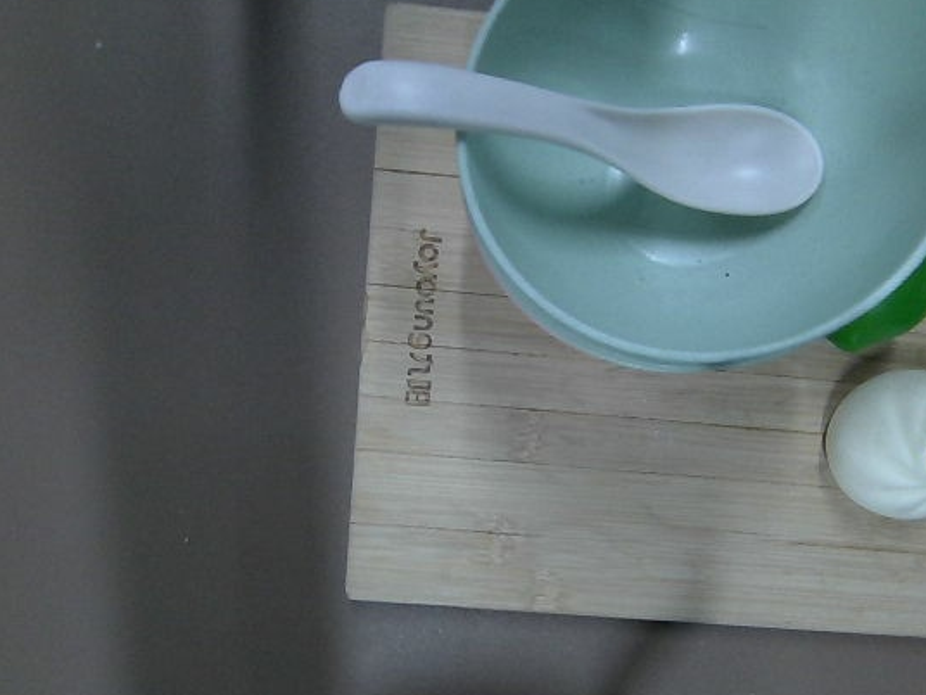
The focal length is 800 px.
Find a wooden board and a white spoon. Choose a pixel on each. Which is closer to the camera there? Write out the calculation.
Wooden board: at (550, 479), depth: about 33.1 cm
White spoon: at (738, 159), depth: about 25.4 cm
Comparison: 25.4 < 33.1
Closer to the camera: white spoon
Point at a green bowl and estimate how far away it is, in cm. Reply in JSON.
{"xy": [650, 282], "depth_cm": 26.2}
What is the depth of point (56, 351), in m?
0.329
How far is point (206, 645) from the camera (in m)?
0.345
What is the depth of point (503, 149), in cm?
24.5
